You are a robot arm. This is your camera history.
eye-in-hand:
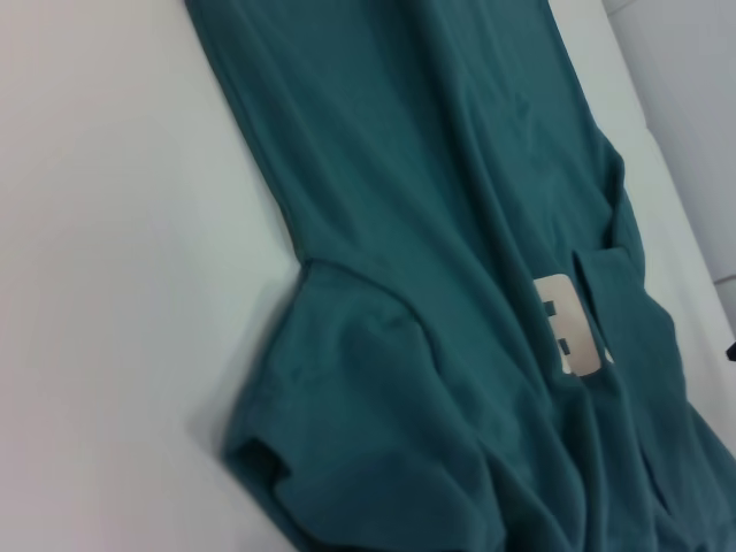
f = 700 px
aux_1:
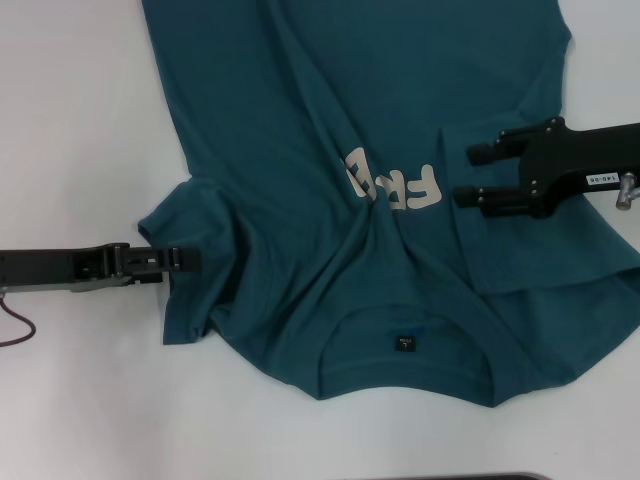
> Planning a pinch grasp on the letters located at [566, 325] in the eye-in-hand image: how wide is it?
2.0cm.
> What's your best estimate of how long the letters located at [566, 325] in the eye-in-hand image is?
5.4cm.
